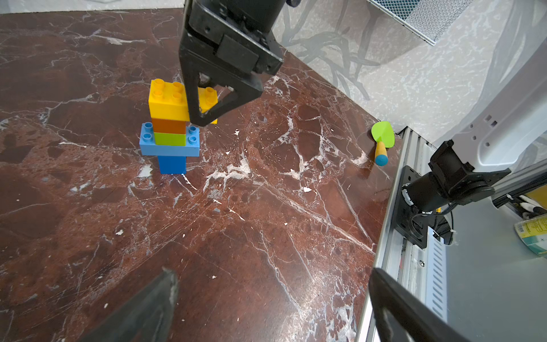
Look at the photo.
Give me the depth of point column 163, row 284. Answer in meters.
Roughly 0.084 m.

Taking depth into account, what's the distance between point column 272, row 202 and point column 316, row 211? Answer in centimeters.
They're about 7.9 cm apart.

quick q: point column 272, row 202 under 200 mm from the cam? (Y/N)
N

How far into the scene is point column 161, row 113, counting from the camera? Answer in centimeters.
19.1 cm, roughly.

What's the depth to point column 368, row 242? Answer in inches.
Roughly 12.8 in.

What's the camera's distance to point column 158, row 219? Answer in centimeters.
Roughly 23.3 cm.

